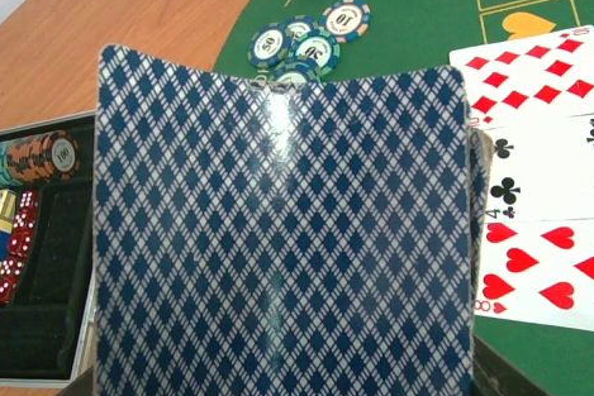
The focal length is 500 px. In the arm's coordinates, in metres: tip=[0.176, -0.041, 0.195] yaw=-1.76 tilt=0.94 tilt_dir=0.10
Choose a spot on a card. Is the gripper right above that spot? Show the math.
Card: at (570, 273)
Spot straight below the gripper: (299, 348)
Gap right in the picture ≈ 0.075 m
Gap up in the picture ≈ 0.051 m
Picture right, in the arm's axes = (cos(yaw), sin(yaw)) = (cos(-1.76), sin(-1.76)) = (-0.188, -0.982)
Picture up, in the arm's axes = (-sin(yaw), cos(yaw)) = (0.982, -0.188)
Move = gap right × picture right + gap up × picture up = 0.075 × (-0.188, -0.982) + 0.051 × (0.982, -0.188) = (0.036, -0.083) m
New position = tip + move = (0.176, -0.041) + (0.036, -0.083) = (0.212, -0.124) m
Distance to move = √(0.036² + (-0.083)²) = 0.090 m
Lined up (within 0.02 m)? 0.090 ≥ 0.02, so no
